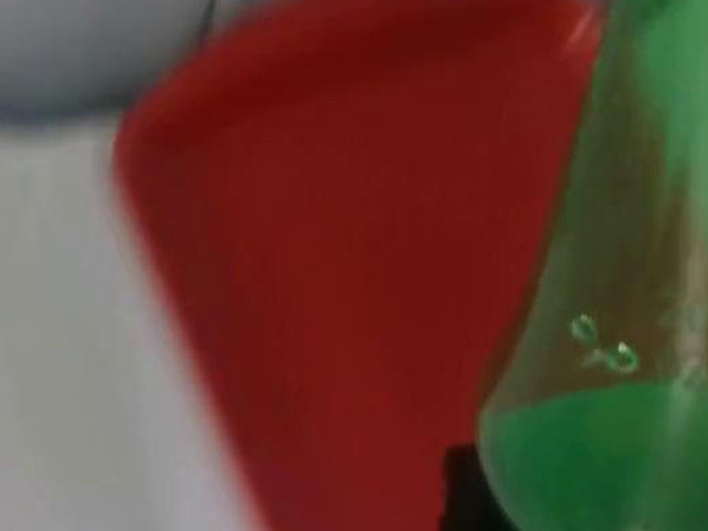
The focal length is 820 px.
Q: Could you check if the tray at 337,278 is closer to the camera than 20 centimeters?
A: No
Q: I want to know how far the point at 57,90 is from the camera.
A: 31.9 centimeters
Q: between the point at 51,174 and the point at 514,200 which is further from camera
A: The point at 514,200
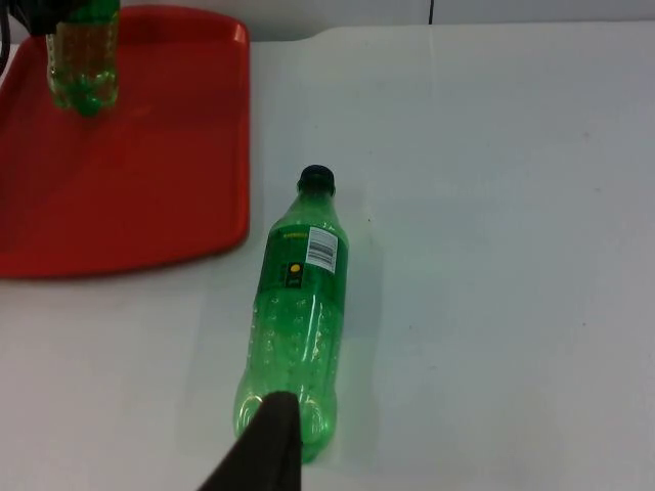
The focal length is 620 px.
Q: Could you check if the point at 110,340 is closer to the camera than 80 centimeters?
A: Yes
Q: I want to know how far the black cap at 316,180 is from the camera.
A: 50.5 centimeters
Q: between the point at 185,467 and the point at 483,24 which is further from camera
A: The point at 483,24
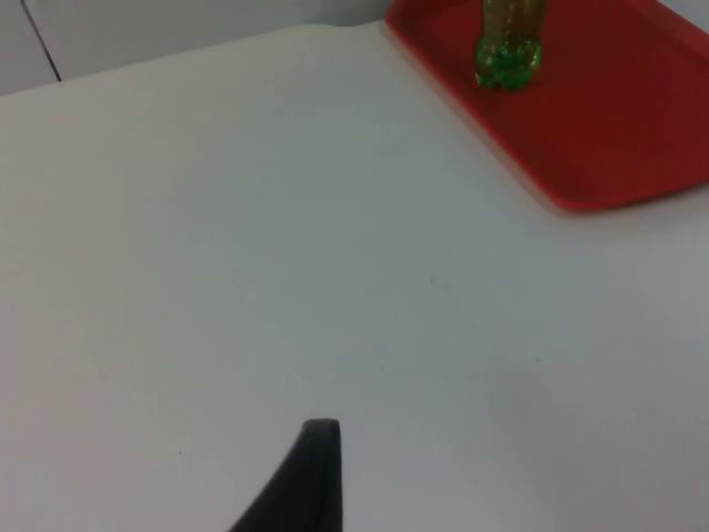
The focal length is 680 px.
Q: Could you check if the tray at 620,122 is closer to the camera than 35 centimeters?
A: No
Q: I want to know how far the point at 352,53 is from the camera.
A: 70.4 centimeters
Q: between the point at 50,270 and the point at 286,416 which is further from camera
A: The point at 50,270
